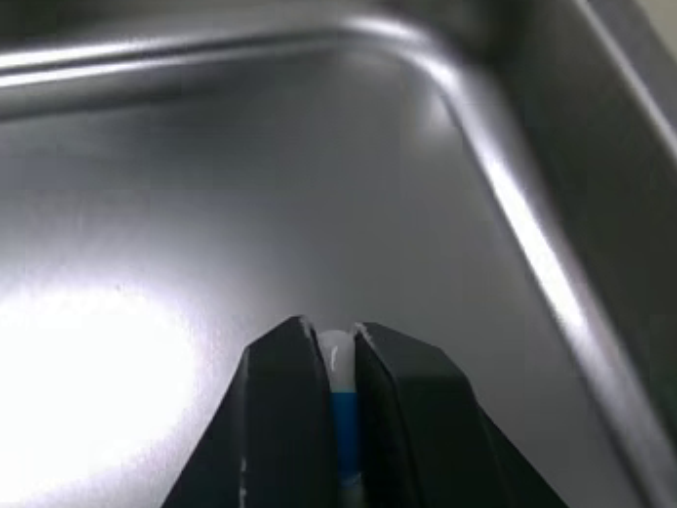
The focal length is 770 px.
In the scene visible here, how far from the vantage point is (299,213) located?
134mm

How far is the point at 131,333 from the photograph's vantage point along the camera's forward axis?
0.377ft

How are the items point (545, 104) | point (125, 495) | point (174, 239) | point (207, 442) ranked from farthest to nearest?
point (545, 104), point (174, 239), point (125, 495), point (207, 442)

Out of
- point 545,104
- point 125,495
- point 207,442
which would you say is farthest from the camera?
point 545,104

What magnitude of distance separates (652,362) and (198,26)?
100mm

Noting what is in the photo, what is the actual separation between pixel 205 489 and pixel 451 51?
11.3cm

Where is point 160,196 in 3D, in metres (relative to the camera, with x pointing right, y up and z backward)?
(-0.031, 0.010, -0.129)

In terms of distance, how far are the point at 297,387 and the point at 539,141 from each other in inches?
3.54

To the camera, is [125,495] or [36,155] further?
[36,155]

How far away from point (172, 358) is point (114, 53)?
61mm

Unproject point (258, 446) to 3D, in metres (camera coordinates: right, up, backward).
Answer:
(-0.007, -0.017, -0.068)

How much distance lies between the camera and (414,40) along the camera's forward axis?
15.5 centimetres

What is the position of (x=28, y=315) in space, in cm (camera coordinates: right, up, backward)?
(-4.8, -0.9, -11.2)

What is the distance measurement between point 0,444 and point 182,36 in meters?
0.081

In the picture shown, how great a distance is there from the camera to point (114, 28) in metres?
0.137

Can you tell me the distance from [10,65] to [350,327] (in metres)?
0.076

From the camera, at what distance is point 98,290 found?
0.385 feet

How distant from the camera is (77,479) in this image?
102 millimetres

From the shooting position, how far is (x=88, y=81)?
13.7 cm

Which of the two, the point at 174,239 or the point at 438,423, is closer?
the point at 438,423

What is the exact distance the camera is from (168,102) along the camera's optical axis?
5.50 inches

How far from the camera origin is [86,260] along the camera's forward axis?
11.9 centimetres
